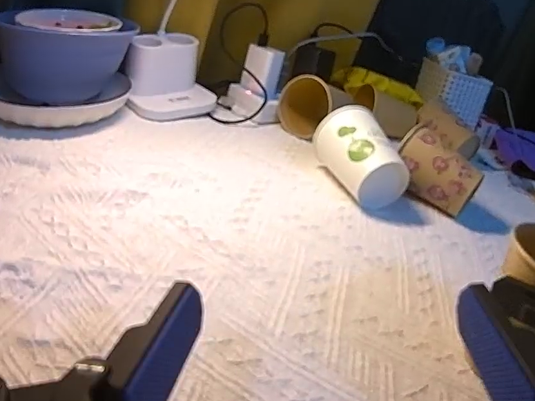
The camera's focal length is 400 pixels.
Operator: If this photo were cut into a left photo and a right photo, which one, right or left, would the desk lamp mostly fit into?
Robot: left
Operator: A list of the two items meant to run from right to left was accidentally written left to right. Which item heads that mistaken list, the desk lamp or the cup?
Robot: the desk lamp
